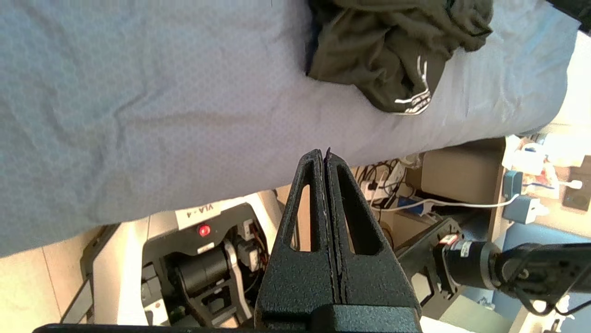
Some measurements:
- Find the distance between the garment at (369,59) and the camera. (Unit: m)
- 0.394 metres
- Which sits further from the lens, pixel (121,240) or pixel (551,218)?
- pixel (551,218)
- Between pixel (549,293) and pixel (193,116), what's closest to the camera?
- pixel (193,116)
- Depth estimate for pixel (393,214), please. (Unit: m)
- 1.471 metres
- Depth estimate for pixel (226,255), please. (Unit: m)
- 0.775 metres
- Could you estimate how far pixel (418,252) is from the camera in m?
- 0.534 metres
